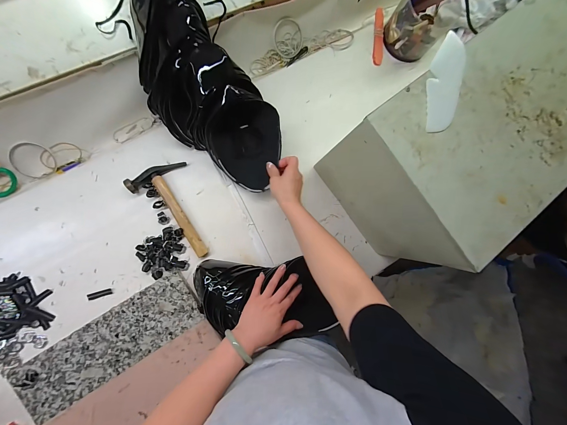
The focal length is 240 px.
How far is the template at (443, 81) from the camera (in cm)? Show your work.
Edges: (453, 31), (432, 133)
Physical size: about 16.4 cm
Size in the image = sqrt((453 - 432)^2 + (133 - 31)^2) = 104 px
Depth = focal length * physical size / size in the image = 240 * 16.4 / 104 = 37.8 cm
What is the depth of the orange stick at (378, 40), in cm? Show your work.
Edges: (379, 7), (377, 65)
Physical size: about 16.7 cm
Size in the image = sqrt((379 - 377)^2 + (65 - 7)^2) = 58 px
Depth = focal length * physical size / size in the image = 240 * 16.7 / 58 = 69.1 cm
